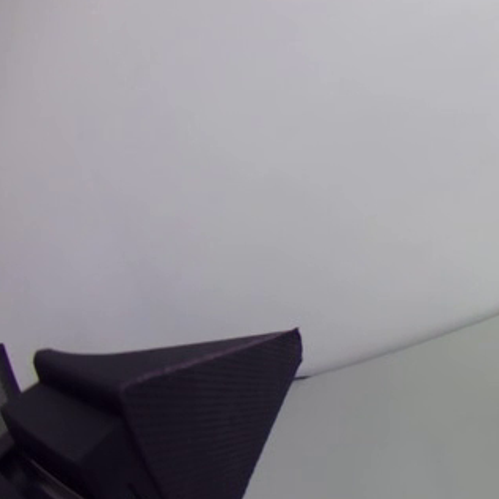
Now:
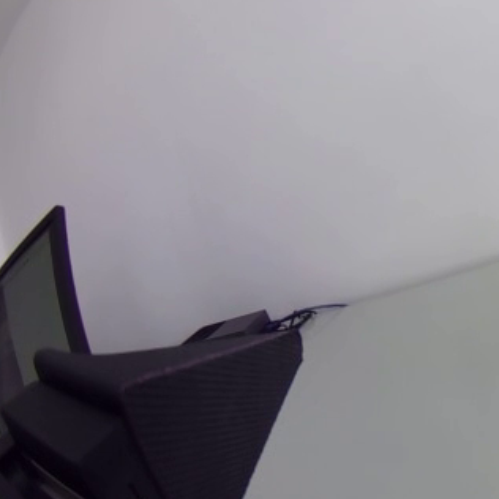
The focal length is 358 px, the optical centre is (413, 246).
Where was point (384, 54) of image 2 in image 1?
[322, 105]
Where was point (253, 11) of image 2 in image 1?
[170, 55]
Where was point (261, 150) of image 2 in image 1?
[195, 222]
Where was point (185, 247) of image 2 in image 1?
[134, 320]
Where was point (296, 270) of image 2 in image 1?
hidden
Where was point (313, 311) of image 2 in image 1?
hidden
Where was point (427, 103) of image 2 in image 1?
[375, 163]
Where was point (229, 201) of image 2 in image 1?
[170, 276]
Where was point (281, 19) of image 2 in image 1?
[202, 65]
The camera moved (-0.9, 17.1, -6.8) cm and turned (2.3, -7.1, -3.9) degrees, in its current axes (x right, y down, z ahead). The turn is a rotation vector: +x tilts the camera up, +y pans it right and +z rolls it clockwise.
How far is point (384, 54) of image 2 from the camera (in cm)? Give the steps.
Match in image 1: (322, 105)
Lens distortion: too large to triangulate
Depth by eye ≈ 66.8 cm
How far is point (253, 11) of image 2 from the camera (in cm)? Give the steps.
Match in image 1: (170, 55)
Lens distortion: too large to triangulate
Depth by eye ≈ 65.6 cm
